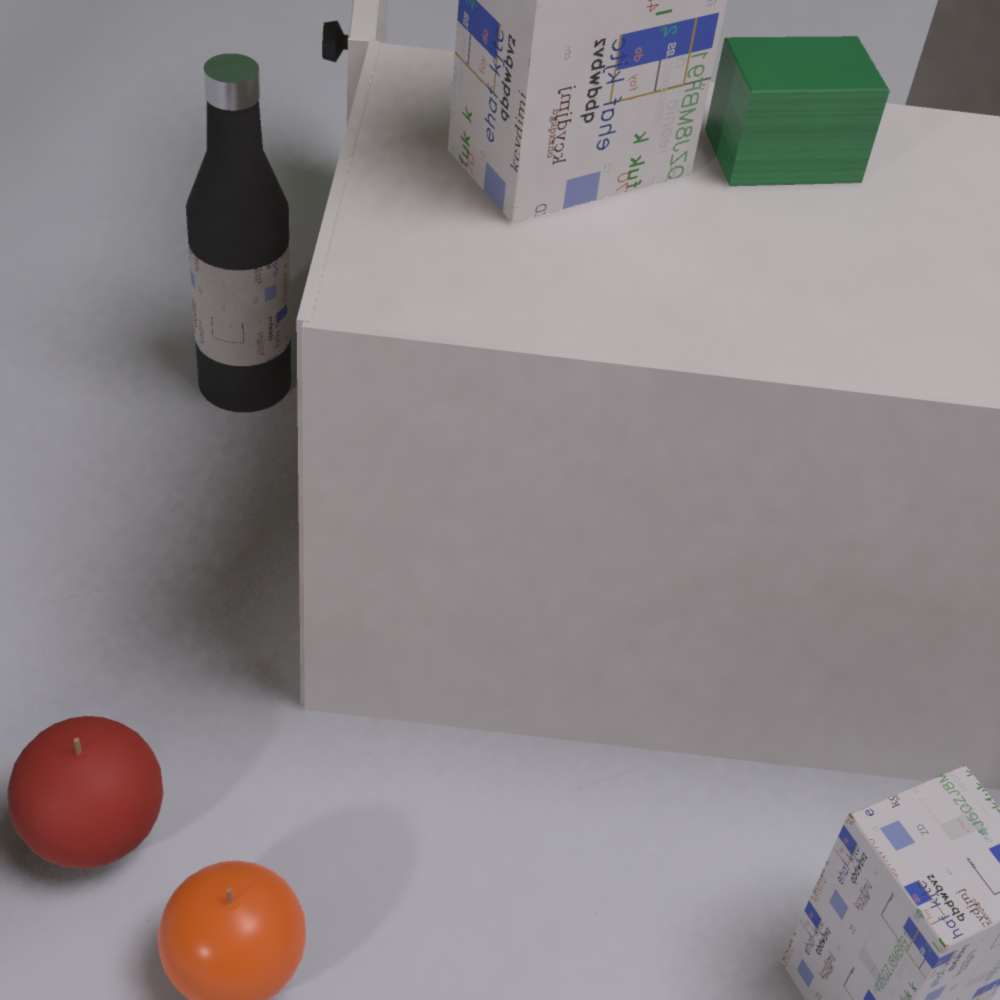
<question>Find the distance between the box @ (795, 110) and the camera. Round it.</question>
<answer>Around 0.72 meters.</answer>
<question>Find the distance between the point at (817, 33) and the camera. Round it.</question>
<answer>Around 1.40 meters.</answer>
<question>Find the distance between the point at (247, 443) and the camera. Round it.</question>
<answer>Around 0.99 meters.</answer>
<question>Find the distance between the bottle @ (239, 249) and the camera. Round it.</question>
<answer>Around 0.91 meters.</answer>
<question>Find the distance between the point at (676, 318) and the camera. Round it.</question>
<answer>Around 0.68 meters.</answer>
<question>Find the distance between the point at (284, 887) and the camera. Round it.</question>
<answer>Around 0.72 meters.</answer>
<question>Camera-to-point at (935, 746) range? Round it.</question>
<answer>Around 0.83 meters.</answer>
